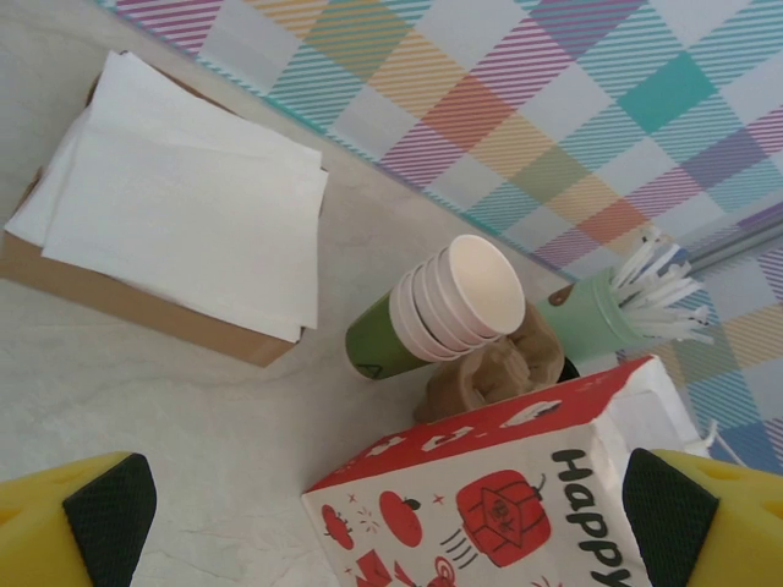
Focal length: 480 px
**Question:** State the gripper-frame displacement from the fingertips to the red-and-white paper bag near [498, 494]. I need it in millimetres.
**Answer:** right 61 mm, down 137 mm and forward 116 mm

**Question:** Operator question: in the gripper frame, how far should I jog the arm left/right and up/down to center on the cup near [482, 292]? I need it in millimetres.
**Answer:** right 85 mm and down 108 mm

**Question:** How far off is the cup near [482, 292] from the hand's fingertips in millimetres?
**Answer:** 335 mm

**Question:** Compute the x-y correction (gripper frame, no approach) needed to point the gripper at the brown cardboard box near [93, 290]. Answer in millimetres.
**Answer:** left 201 mm and down 69 mm

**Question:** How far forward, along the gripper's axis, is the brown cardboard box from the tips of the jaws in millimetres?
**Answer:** 229 mm

